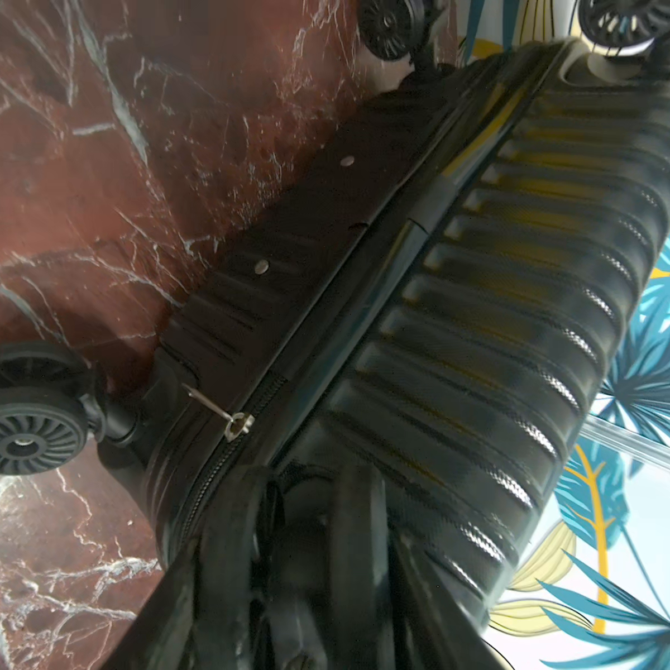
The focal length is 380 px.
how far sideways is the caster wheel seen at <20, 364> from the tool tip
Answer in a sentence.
Lining my fingers up with the caster wheel seen at <20, 364> takes a sideways move of 13.7 centimeters left.
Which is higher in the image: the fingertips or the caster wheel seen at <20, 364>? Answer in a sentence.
The caster wheel seen at <20, 364> is higher in the image.
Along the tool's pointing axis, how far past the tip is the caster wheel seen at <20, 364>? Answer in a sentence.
The gripper's remaining advance to be level with the caster wheel seen at <20, 364> is 9.7 centimeters.
